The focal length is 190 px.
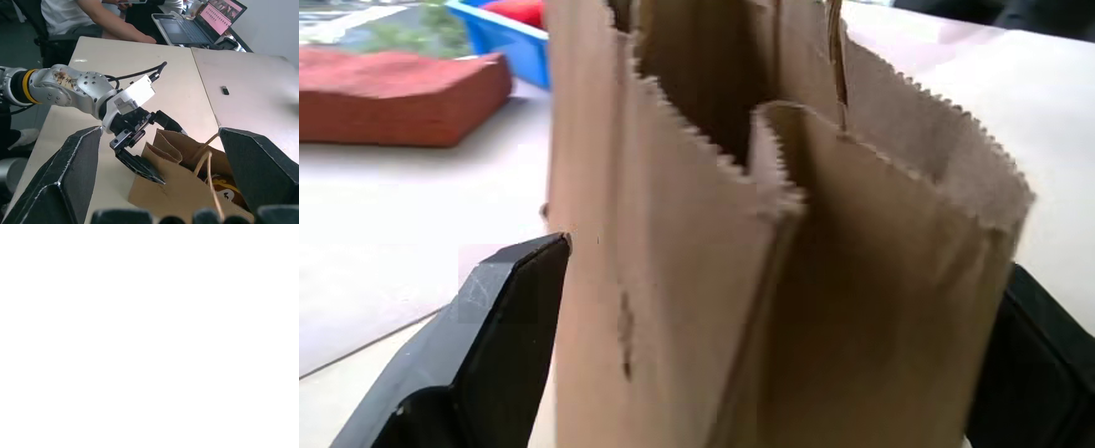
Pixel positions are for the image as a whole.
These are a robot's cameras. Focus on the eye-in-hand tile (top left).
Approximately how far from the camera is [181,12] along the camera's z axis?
118.1 cm

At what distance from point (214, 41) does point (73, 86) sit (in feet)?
2.986

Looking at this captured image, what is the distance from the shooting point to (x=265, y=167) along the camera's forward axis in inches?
2.69

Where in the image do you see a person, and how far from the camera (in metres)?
(94,18), 0.810 metres

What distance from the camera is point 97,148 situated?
3.92 inches

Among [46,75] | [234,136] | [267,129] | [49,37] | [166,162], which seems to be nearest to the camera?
[234,136]

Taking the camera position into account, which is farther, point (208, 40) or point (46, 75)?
point (208, 40)

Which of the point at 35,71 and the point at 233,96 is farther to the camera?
the point at 233,96

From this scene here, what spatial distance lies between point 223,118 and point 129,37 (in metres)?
0.582

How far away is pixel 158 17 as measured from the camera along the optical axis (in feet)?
3.531

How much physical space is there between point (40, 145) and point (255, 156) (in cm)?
36.3

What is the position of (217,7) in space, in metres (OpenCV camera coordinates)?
(0.377, -0.561, 0.974)

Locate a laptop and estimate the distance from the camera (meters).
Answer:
(205, 23), 1.031 meters

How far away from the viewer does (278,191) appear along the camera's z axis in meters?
0.062

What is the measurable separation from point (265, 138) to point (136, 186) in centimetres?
21.5

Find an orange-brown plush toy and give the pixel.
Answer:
(226, 193)

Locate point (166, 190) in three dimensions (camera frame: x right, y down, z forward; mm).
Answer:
(23, 94, 220)

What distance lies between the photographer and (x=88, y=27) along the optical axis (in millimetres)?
916

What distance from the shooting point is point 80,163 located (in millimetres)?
72

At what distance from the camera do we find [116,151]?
232 mm
